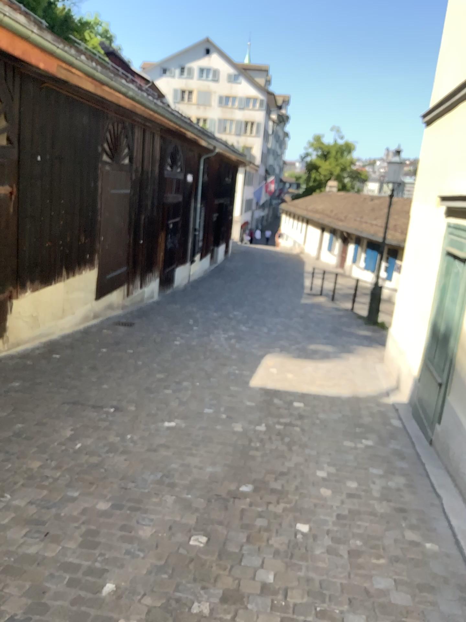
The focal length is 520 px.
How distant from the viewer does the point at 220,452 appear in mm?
4016

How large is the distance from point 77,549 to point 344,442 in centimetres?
251

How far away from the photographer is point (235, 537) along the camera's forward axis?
2.80 m

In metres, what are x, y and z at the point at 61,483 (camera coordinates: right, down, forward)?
(-1.08, 1.08, 3.25)

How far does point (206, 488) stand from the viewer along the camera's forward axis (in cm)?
336

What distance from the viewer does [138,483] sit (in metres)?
3.34

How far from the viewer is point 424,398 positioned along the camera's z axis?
480 cm

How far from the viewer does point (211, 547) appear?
269 cm

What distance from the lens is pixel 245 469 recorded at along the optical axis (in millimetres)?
3732

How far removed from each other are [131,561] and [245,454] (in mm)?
1616

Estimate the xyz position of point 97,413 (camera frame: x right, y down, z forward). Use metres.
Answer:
(-1.21, 0.92, 4.61)

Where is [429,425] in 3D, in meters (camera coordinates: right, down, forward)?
(1.70, 1.01, 4.54)

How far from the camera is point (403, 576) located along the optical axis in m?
2.58

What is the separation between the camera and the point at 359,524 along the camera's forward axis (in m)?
3.06

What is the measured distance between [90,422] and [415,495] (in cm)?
258
